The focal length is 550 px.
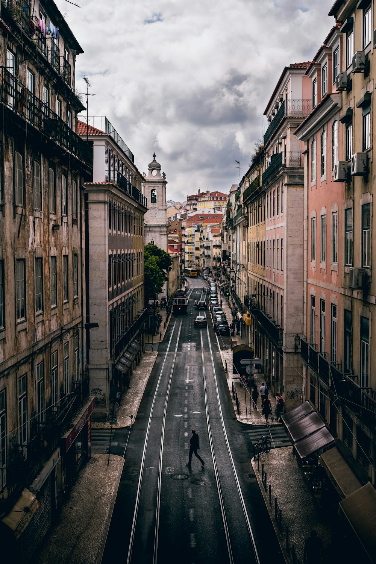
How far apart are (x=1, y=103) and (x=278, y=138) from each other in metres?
24.4

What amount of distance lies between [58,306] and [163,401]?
49.6 feet

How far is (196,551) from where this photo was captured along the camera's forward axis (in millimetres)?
16969

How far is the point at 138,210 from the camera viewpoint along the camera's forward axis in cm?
4788

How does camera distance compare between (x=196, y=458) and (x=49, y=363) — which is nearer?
(x=49, y=363)

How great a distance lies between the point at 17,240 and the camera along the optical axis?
16.7 m

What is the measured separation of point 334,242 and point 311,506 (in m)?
9.99

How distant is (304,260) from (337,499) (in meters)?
12.0

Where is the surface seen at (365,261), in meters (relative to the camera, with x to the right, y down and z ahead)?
(5.73, -0.65, 17.73)

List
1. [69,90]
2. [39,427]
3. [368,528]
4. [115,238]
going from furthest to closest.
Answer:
[115,238]
[69,90]
[39,427]
[368,528]

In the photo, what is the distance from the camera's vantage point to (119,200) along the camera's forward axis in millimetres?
36312

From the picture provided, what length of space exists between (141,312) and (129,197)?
14.5m

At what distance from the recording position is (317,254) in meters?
24.6

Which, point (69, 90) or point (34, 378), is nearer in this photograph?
point (34, 378)

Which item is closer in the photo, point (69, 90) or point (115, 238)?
point (69, 90)

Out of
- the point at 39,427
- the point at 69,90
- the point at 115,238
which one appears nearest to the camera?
the point at 39,427

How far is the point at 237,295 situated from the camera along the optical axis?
7244 cm

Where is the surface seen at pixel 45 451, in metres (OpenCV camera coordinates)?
(-4.70, 5.60, 18.09)

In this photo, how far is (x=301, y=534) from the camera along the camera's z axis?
17953 mm

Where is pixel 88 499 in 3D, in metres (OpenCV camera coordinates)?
(-3.84, 8.36, 21.11)

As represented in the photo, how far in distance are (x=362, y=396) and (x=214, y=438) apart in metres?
12.7

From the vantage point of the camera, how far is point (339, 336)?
2077cm

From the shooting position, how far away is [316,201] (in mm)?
24688
